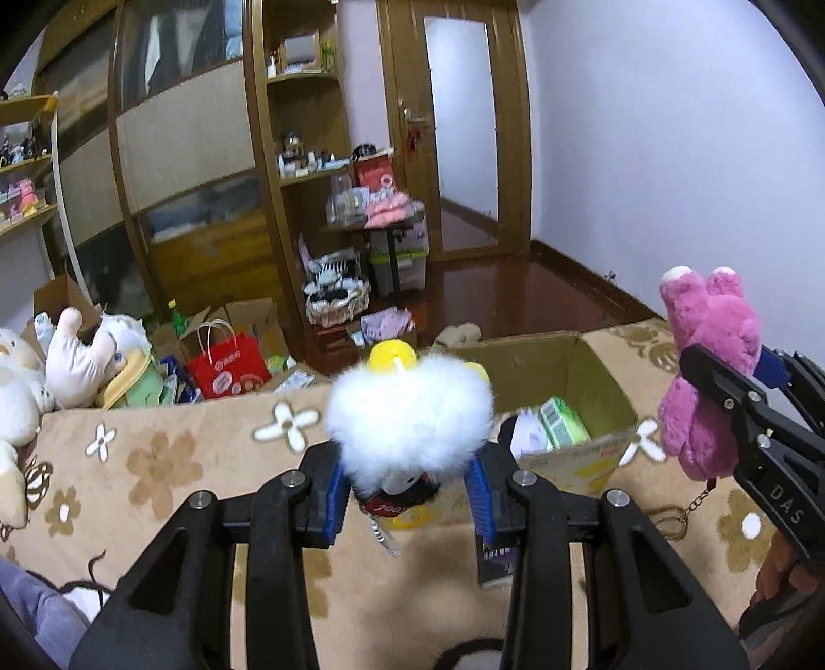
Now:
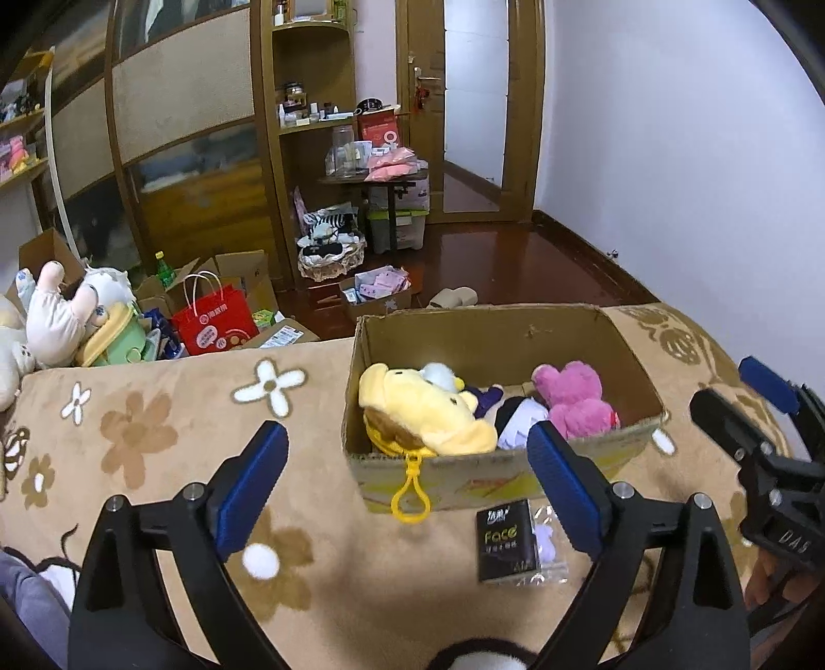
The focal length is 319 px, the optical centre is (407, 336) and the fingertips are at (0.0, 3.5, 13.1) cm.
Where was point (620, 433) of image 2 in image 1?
[593, 443]
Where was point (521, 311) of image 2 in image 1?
[505, 344]
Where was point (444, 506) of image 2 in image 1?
[445, 521]
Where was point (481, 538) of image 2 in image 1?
[479, 546]
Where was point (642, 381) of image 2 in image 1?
[620, 396]
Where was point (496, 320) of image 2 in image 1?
[484, 353]
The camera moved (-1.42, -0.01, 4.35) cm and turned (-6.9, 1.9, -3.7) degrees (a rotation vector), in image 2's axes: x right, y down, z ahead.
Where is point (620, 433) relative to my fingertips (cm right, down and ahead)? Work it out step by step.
In image 1: (593, 443)
Lens distortion: too large to triangulate
Depth by eye ≈ 17.6 cm
Right of the camera ≈ 14.6 cm
Down from the camera ≈ 6.7 cm
From the fingertips = (right, down, depth) − fingertips = (14.6, 6.7, 17.6) − (0.0, 3.5, 13.1) = (14.6, 3.2, 4.5) cm
Between the fingers? no
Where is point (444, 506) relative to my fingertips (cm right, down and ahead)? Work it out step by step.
In image 1: (445, 521)
Lens distortion: too large to triangulate
Depth by eye ≈ 23.9 cm
Right of the camera ≈ 3.1 cm
Down from the camera ≈ 14.3 cm
From the fingertips = (right, down, depth) − fingertips = (3.1, 14.3, 23.9) − (0.0, 3.5, 13.1) = (3.1, 10.8, 10.8) cm
Between the fingers? no
